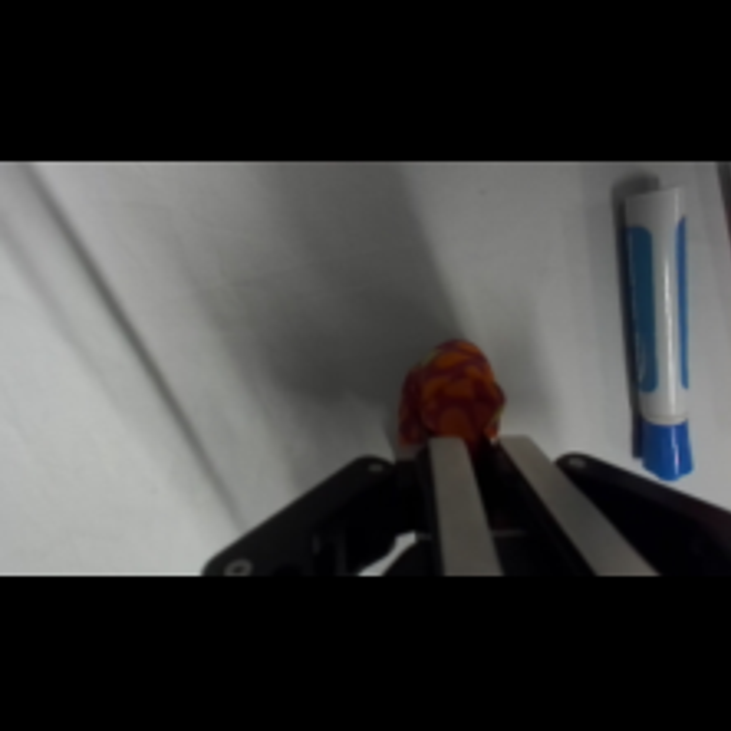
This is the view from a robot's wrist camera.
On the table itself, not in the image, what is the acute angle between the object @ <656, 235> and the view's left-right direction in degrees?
76

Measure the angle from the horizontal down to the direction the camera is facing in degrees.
76

